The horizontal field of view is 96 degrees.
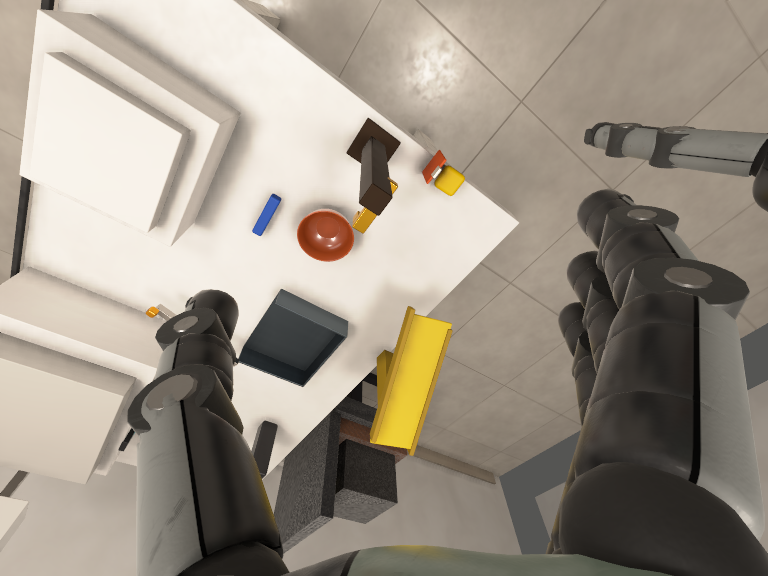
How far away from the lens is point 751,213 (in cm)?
159.9

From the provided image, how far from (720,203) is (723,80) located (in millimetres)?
555

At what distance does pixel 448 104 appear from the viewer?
4.224ft

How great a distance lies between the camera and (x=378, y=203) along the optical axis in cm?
40.6

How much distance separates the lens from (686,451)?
0.039 meters

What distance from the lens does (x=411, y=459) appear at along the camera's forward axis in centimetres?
256.2

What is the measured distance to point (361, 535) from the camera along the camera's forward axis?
1953 mm

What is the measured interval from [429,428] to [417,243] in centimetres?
215.9

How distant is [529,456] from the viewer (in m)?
2.831

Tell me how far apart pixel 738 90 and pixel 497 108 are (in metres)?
0.910

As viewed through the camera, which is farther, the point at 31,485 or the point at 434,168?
the point at 31,485

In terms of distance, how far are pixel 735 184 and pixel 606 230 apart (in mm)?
2101

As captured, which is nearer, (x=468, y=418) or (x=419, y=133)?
(x=419, y=133)

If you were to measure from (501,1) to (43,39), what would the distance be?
123.3 cm

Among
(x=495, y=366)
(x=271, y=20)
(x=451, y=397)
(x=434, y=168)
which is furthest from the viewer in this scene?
(x=451, y=397)

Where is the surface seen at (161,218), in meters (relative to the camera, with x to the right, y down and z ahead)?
(-0.367, -0.114, 0.565)

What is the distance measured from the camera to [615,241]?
0.292 feet

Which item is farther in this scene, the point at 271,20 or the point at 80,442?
the point at 271,20

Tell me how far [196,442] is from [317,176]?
2.014 feet

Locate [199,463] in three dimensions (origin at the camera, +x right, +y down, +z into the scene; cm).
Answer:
(-3.7, 3.5, 6.9)

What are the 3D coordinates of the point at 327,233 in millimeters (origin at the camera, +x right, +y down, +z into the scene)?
(-114, -110, 694)

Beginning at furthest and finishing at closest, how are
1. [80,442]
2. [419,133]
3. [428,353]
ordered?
[419,133], [80,442], [428,353]

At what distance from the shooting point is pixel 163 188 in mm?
507
